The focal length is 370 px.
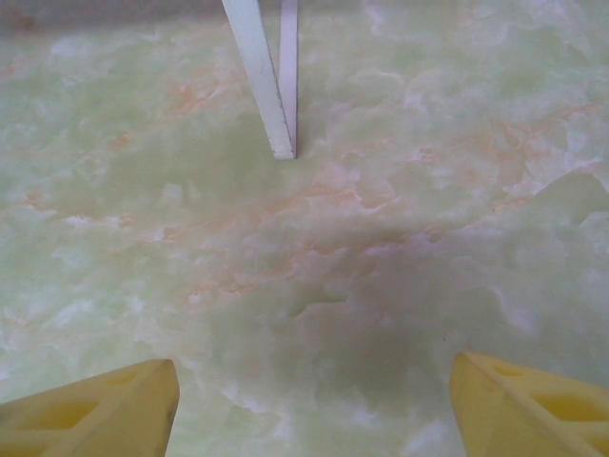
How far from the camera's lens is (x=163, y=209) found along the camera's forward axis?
217 millimetres

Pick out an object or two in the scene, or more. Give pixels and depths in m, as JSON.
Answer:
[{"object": "white shelf leg", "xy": [271, 86], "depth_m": 0.161}]

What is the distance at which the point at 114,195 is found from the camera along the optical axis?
0.734ft

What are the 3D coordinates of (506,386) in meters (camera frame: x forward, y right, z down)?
(0.073, 0.040, 0.031)

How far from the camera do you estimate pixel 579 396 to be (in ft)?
0.227

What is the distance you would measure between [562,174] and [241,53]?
0.182 m

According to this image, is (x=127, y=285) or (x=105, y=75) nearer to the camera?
(x=127, y=285)

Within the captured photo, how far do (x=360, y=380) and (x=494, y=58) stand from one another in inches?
8.43

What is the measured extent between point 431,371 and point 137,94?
0.817 feet

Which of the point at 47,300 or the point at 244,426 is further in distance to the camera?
the point at 47,300

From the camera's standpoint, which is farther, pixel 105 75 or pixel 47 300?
pixel 105 75

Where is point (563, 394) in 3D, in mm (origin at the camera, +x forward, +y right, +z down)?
(70, 49, 32)

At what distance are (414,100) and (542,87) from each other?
0.079m

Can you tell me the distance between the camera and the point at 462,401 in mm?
89

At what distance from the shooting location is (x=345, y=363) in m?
0.178

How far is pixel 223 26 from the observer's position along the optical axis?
10.57 inches

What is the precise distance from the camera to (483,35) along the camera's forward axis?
24.4 centimetres

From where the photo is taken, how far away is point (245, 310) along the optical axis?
191mm
